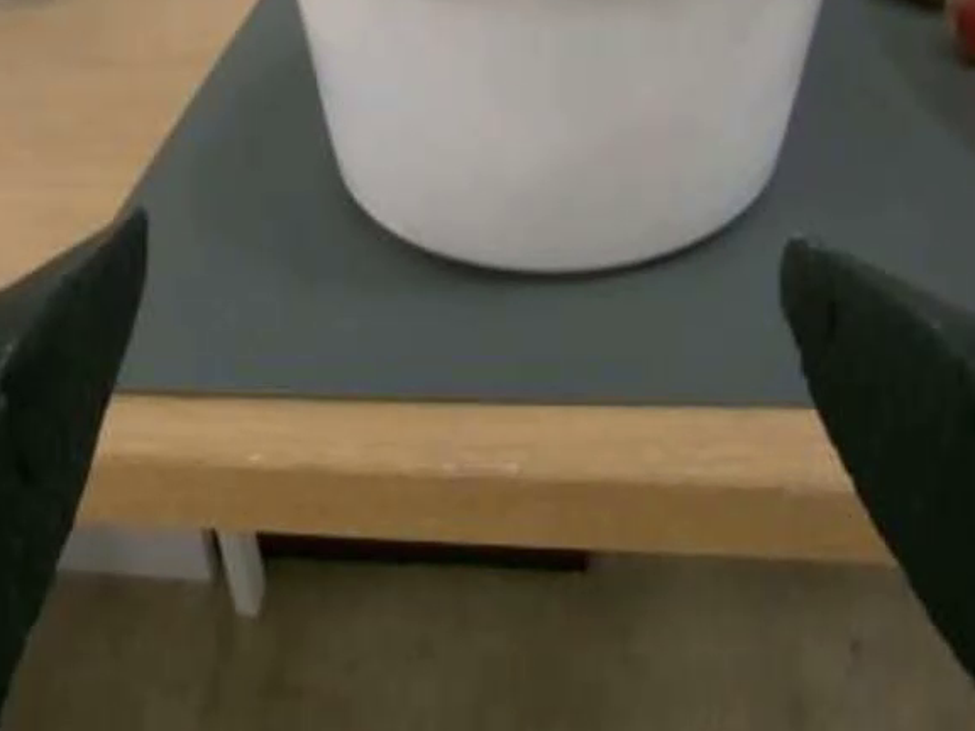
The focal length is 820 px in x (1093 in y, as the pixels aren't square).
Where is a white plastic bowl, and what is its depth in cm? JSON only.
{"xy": [572, 26], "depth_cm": 23.2}
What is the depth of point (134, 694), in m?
1.096
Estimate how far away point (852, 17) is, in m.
0.418
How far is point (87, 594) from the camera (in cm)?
121.7
